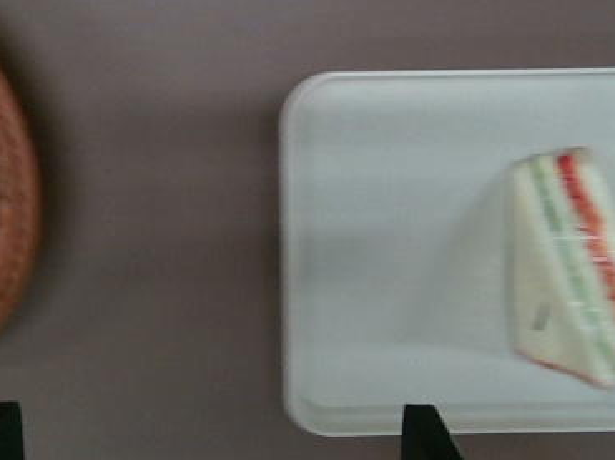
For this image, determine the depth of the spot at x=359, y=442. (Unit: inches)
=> About 19.6in.
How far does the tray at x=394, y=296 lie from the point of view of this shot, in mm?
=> About 458mm.
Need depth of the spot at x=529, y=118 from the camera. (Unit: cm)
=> About 41.9cm.
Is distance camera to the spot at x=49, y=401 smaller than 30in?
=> Yes.
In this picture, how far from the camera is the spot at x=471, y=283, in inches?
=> About 18.0in.
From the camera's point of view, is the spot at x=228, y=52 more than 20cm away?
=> Yes.
